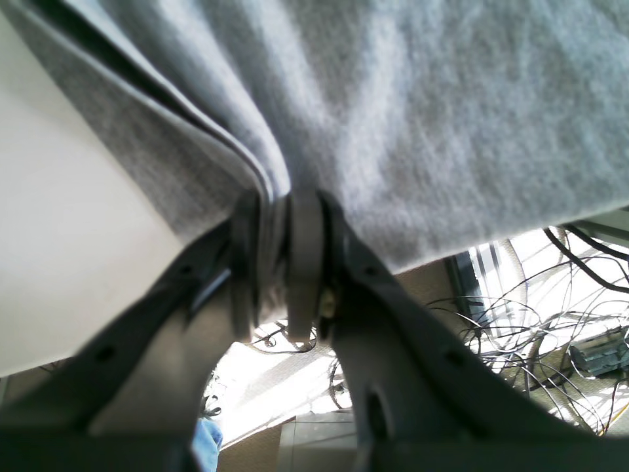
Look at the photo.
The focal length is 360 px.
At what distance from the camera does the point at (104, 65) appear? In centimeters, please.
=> about 10.0 cm
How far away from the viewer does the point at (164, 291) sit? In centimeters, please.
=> about 7.3 cm
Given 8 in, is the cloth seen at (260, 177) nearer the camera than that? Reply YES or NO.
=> YES
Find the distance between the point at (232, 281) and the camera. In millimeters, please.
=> about 86 mm
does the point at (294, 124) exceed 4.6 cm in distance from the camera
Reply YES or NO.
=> YES
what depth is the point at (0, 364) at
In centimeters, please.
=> about 13.7 cm
